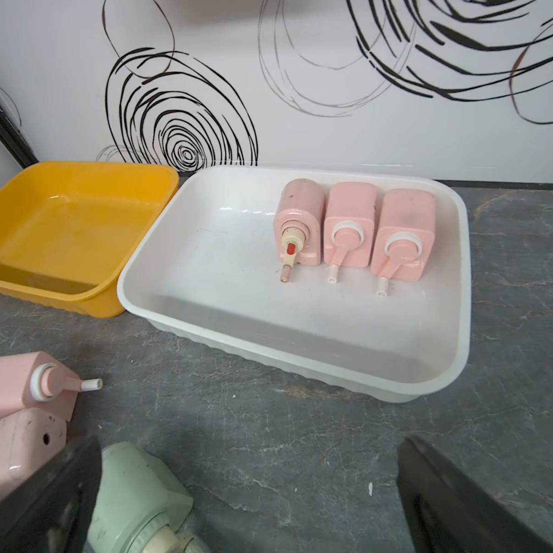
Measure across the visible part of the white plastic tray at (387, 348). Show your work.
Real span ≈ 35.5 cm
Edges: (124, 269), (470, 294)
Span in the image = sqrt((470 - 124)^2 + (294 - 269)^2) = 347 px
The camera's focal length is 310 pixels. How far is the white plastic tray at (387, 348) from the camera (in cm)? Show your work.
Depth = focal length * real span / span in the image = 310 * 35.5 / 347 = 31.7 cm
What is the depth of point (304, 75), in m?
0.45
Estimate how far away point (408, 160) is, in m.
0.48
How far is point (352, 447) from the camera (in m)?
0.28
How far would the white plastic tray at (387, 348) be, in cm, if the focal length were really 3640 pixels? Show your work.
Depth = focal length * real span / span in the image = 3640 * 35.5 / 347 = 372.4 cm
